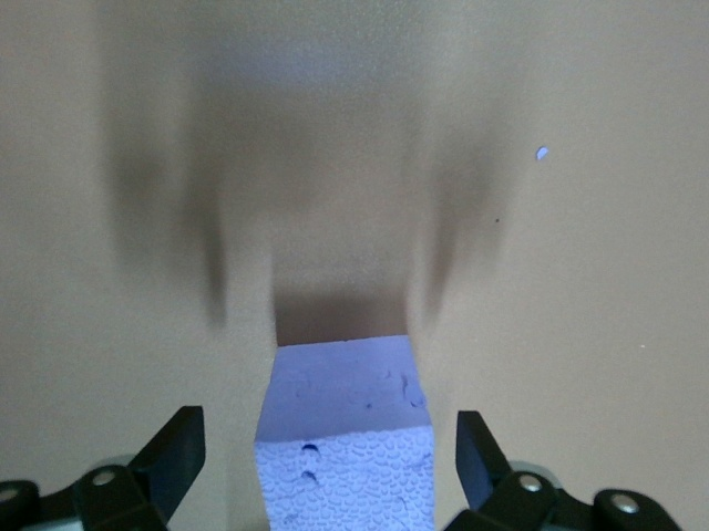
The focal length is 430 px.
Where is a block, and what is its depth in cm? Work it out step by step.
Location: (343, 447)
Edge pixels: (257, 433), (432, 433)
Size in pixels = 432 - 257 = 175 px
True size: about 5.5 cm
Depth = focal length * true size / size in pixels = 430 * 5.5 / 175 = 13.5 cm
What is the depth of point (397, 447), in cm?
13.3
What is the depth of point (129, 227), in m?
0.17
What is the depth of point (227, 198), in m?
0.17
